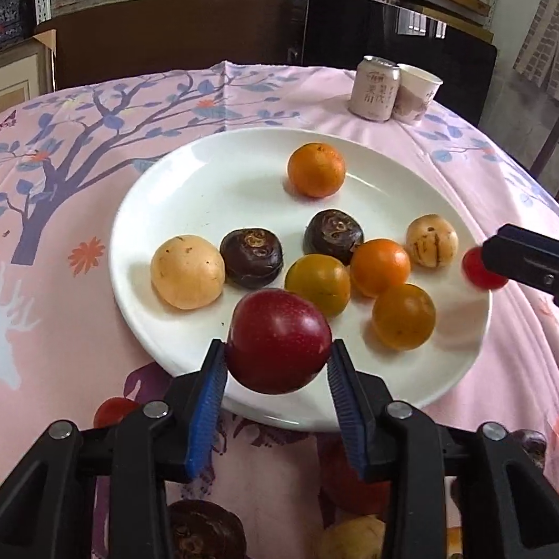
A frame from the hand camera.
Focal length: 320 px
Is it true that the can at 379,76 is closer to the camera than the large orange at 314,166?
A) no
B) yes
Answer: A
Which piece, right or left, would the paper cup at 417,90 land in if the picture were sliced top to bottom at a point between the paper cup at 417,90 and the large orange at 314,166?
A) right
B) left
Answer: A
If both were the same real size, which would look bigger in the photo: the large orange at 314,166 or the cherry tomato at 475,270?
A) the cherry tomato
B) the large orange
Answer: A
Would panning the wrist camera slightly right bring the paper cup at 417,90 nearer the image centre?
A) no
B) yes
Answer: B
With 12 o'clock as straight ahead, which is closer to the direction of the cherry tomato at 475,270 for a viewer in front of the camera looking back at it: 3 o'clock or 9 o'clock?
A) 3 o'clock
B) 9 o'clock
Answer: B
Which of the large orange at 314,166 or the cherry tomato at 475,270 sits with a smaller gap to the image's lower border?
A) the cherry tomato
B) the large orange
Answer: A
